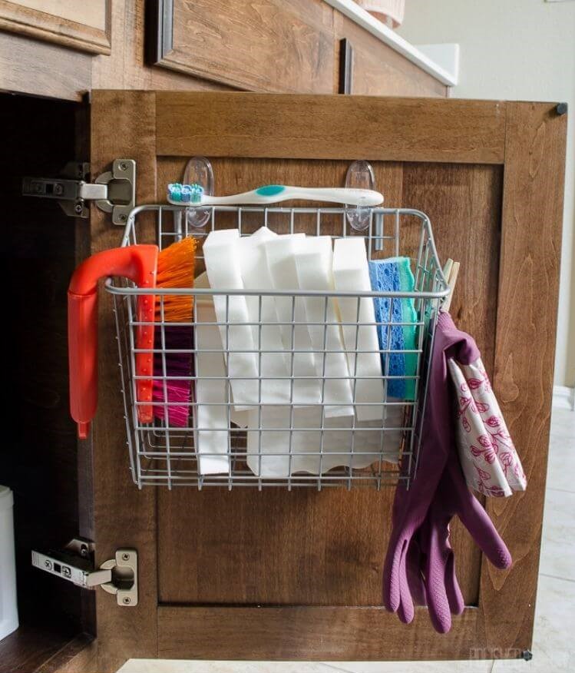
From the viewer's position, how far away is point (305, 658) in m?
1.05

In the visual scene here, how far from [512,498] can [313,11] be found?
3.17 feet

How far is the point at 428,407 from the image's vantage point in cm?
85

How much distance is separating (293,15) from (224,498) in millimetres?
868

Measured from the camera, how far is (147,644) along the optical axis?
103cm

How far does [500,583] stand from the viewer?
3.37 ft

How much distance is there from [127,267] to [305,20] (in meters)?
0.80

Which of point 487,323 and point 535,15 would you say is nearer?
point 487,323

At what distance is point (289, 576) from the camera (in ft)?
3.36

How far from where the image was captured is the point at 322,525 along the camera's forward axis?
1.01m

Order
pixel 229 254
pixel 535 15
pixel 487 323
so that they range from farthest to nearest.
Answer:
pixel 535 15, pixel 487 323, pixel 229 254

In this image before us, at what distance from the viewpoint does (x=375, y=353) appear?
0.82 meters

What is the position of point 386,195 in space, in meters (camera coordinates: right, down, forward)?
(0.13, -0.18, 0.94)

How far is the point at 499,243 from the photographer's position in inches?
37.5

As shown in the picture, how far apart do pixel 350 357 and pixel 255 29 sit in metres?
0.67

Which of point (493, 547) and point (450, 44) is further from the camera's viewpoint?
point (450, 44)

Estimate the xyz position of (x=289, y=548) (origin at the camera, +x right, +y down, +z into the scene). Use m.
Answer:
(0.00, 0.29, 1.01)

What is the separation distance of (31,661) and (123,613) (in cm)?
13

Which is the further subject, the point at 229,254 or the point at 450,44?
the point at 450,44

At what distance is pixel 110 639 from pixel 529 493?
602mm

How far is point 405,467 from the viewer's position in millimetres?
921

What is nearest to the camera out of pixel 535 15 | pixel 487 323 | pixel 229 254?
pixel 229 254

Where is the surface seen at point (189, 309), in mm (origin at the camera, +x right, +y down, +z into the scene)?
(-108, -30, 820)
